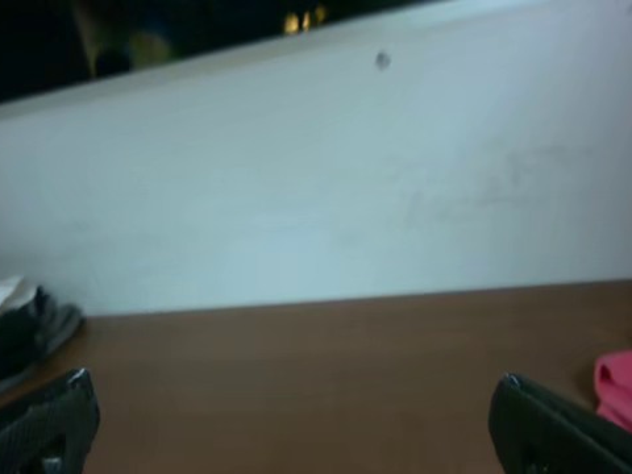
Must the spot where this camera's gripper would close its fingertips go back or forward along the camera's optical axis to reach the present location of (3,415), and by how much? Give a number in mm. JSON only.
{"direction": "back", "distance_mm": 29}

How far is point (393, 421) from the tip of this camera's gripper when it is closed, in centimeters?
35.8

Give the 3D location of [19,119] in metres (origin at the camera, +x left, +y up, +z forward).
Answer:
(0.484, 0.192, 0.666)

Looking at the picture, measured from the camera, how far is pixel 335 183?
24.66 inches

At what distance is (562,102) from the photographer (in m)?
0.550

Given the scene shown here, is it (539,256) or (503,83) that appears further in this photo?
(539,256)

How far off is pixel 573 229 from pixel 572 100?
172 millimetres

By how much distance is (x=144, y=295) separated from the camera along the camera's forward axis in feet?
2.421

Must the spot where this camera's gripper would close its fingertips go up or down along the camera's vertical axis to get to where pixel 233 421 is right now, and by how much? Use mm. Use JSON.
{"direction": "down", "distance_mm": 161}

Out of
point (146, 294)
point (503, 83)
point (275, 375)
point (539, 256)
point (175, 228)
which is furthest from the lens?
point (146, 294)

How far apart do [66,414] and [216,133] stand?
586 mm

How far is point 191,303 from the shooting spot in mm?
728

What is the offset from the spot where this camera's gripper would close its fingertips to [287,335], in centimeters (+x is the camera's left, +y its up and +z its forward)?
(3.5, -10.2, 50.2)

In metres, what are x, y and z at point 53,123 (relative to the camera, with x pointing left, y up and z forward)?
(0.421, 0.183, 0.658)

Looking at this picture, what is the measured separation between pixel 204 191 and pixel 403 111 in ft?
1.040

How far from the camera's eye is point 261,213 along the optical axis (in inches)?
25.86

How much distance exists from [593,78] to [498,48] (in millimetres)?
120

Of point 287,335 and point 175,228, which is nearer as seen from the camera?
point 287,335

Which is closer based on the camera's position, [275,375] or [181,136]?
[275,375]

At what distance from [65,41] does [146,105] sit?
0.549 ft

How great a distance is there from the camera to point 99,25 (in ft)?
2.024

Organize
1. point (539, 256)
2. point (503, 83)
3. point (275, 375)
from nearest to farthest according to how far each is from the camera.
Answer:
point (275, 375) < point (503, 83) < point (539, 256)

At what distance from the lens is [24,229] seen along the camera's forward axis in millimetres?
733

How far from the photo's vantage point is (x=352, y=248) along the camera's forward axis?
65.4 cm

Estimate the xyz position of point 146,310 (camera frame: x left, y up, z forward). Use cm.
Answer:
(30.2, -13.0, 74.7)

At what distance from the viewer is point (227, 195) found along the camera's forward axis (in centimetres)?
65.5

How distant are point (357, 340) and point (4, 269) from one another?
2.219ft
